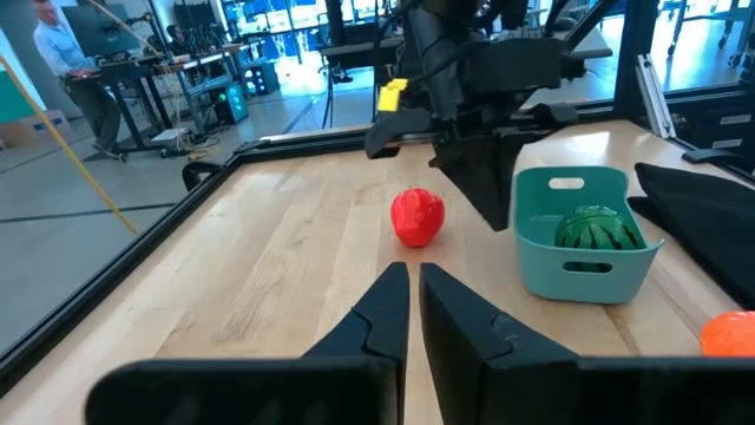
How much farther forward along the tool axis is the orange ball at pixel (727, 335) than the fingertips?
~10 centimeters
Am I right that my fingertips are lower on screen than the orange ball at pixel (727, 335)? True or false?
False
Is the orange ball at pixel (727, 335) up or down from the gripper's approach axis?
Down
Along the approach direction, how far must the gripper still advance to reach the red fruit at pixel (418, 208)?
~29 centimeters
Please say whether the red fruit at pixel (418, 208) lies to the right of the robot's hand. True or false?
True
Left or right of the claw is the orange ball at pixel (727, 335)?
Right
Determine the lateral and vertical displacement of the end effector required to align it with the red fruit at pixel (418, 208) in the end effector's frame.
Right: 3 centimeters / down: 8 centimeters
